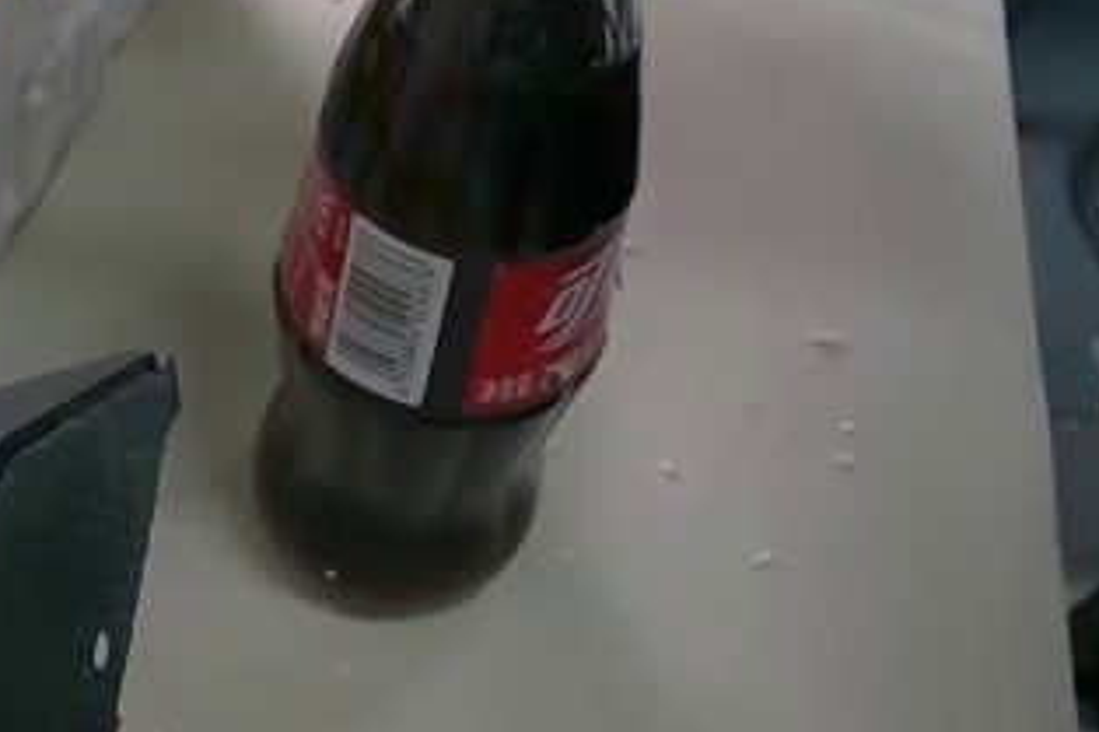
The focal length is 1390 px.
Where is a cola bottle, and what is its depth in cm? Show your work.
Location: (467, 187)
Endpoints: (328, 92), (635, 176)
Size in pixels = sqrt((635 - 328)^2 + (176 - 92)^2) = 318 px
Real size ≈ 4.4 cm
Depth = focal length * real size / size in pixels = 1390 * 4.4 / 318 = 19.2 cm
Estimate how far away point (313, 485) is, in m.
0.24
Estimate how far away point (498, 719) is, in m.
0.25
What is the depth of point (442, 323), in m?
0.20
